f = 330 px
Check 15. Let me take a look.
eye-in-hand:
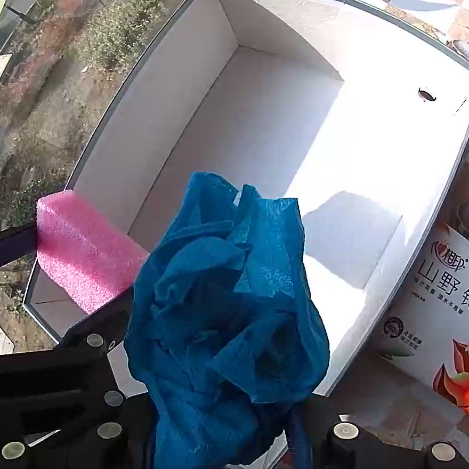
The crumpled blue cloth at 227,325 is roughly six centimetres across.
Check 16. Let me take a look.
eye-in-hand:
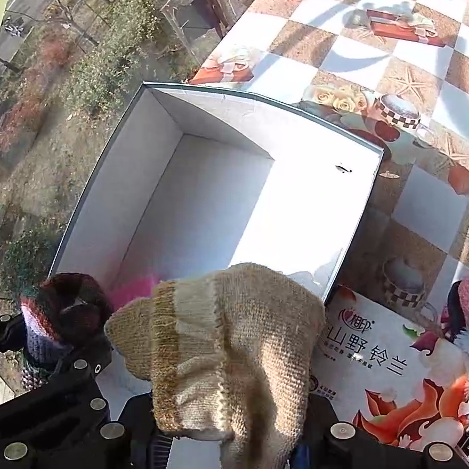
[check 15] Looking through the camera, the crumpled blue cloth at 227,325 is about nine centimetres away.
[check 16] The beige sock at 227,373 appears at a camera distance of eight centimetres.
